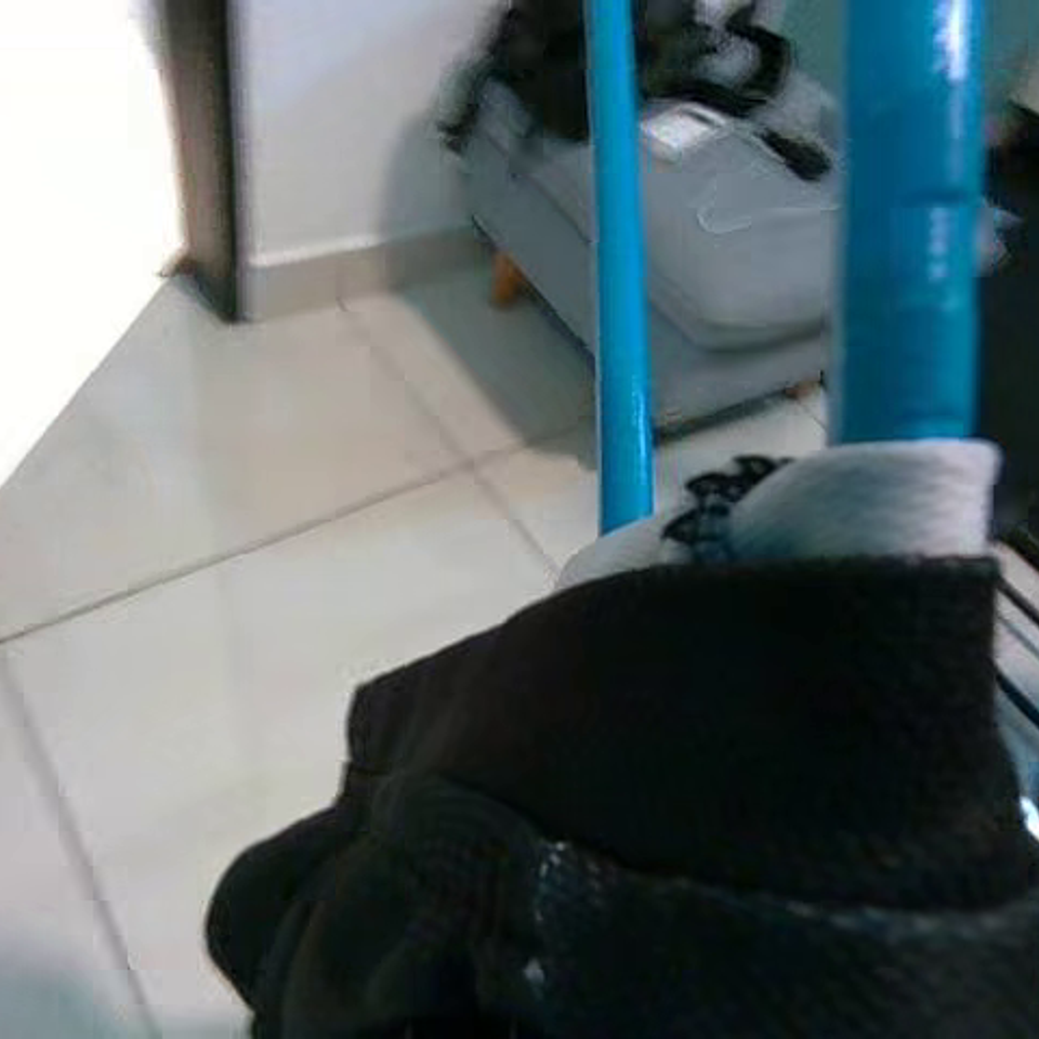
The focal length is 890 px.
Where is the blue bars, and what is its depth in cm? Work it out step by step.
Position in the image: (914, 217)
Opposite edges: (845, 218), (975, 222)
Size in pixels = √((975 - 845)² + (222 - 218)²) = 130 px
Actual size ≈ 1.1 cm
Distance from the camera = focal length × actual size / size in pixels = 890 × 1.1 / 130 = 7.5 cm
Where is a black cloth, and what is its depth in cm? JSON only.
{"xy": [717, 799], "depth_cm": 7.0}
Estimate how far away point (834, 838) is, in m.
0.065
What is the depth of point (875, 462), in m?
0.070
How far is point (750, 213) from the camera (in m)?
1.028
